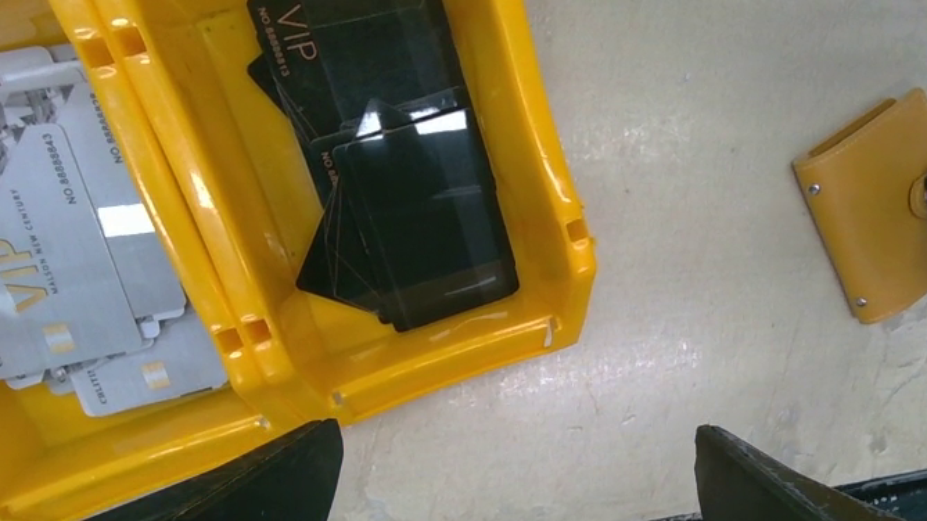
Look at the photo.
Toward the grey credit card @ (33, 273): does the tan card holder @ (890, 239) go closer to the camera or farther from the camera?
Closer
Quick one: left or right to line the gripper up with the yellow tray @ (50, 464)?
Left
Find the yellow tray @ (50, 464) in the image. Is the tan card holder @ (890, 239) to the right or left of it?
Right
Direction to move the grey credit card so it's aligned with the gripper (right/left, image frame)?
Right
